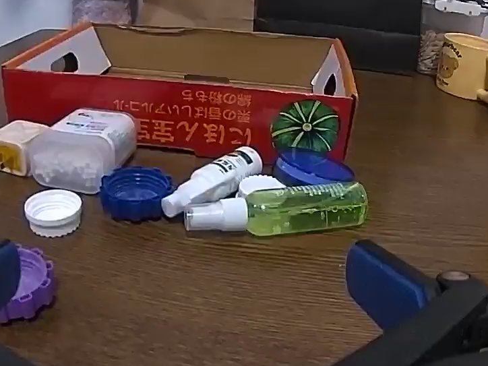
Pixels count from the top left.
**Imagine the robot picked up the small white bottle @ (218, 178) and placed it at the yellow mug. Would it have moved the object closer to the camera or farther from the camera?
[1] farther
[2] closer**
1

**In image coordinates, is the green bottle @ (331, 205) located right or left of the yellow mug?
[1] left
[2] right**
1

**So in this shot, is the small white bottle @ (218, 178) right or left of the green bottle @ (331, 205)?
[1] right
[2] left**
2

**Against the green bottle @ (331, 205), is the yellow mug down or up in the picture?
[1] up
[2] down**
1

